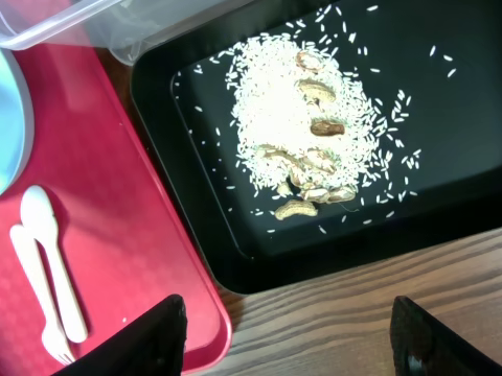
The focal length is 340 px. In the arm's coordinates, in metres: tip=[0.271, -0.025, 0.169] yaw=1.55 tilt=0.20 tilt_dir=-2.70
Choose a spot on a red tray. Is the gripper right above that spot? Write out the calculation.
Red tray: pixel (134, 262)
Going straight down, the gripper lands at: (308, 176)
Error right in the picture ≈ -0.155 m
Error up in the picture ≈ -0.084 m
Picture right, in the arm's axes = (cos(yaw), sin(yaw)) = (cos(1.55), sin(1.55)) = (0.021, 1.000)
Picture up, in the arm's axes = (-sin(yaw), cos(yaw)) = (-1.000, 0.021)
Move = error right × picture right + error up × picture up = -0.155 × (0.021, 1.000) + (-0.084) × (-1.000, 0.021) = (0.081, -0.157) m
Goal = tip + move = (0.271, -0.025) + (0.081, -0.157) = (0.352, -0.182) m
Distance to move = √(0.081² + (-0.157)²) = 0.177 m
Lined up (within 0.02 m)? 0.177 ≥ 0.02, so no
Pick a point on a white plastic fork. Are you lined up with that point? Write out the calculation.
White plastic fork: pixel (54, 341)
Going straight down, the gripper lands at: (308, 176)
Error right in the picture ≈ -0.248 m
Error up in the picture ≈ -0.173 m
Picture right, in the arm's axes = (cos(yaw), sin(yaw)) = (cos(1.55), sin(1.55)) = (0.021, 1.000)
Picture up, in the arm's axes = (-sin(yaw), cos(yaw)) = (-1.000, 0.021)
Move = error right × picture right + error up × picture up = -0.248 × (0.021, 1.000) + (-0.173) × (-1.000, 0.021) = (0.168, -0.252) m
Goal = tip + move = (0.271, -0.025) + (0.168, -0.252) = (0.439, -0.277) m
Distance to move = √(0.168² + (-0.252)²) = 0.303 m
Lined up (within 0.02 m)? 0.303 ≥ 0.02, so no
